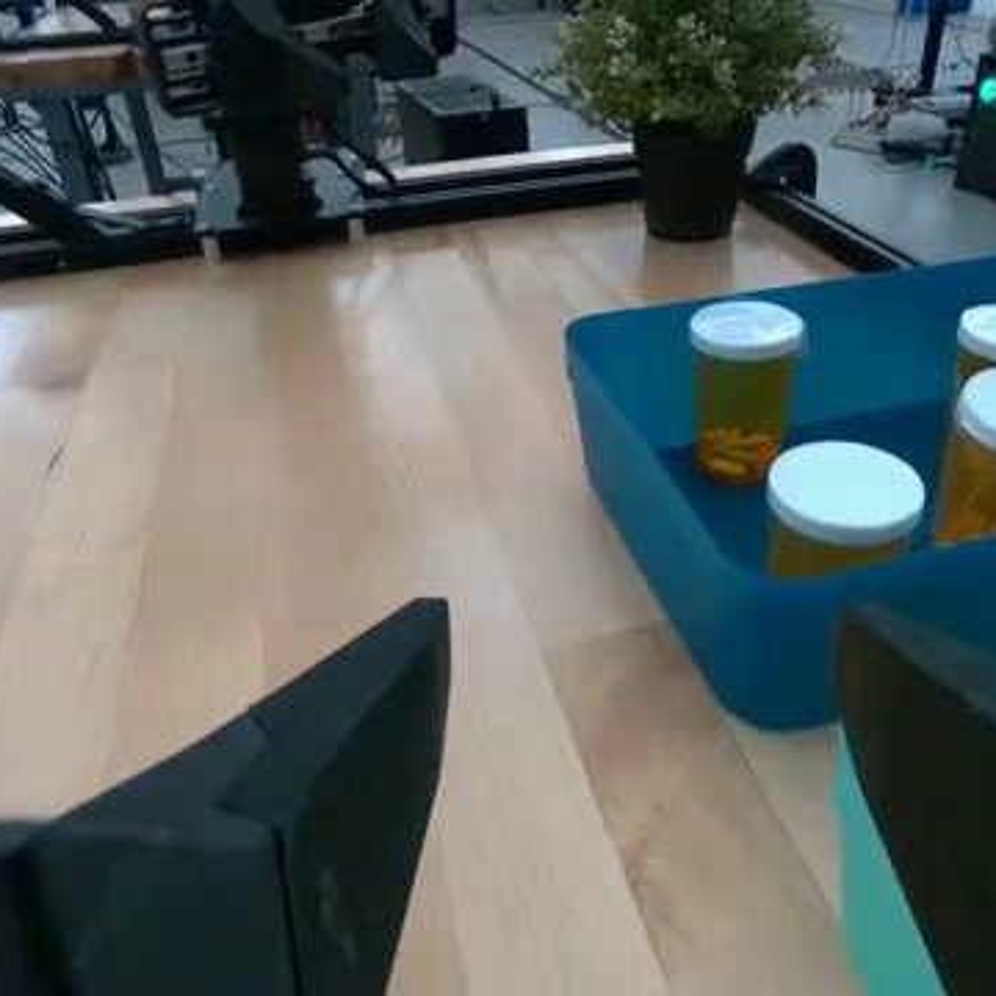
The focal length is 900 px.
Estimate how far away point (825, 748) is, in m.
0.261
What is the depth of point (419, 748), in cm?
8.9
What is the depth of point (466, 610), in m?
0.318
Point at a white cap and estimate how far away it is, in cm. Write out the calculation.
Position in the image: (845, 493)
Endpoints: (767, 495), (922, 495)
Size in pixels = 922 - 767 = 155 px
Actual size ≈ 4.3 cm
Depth = focal length * actual size / size in pixels = 900 * 4.3 / 155 = 25.0 cm
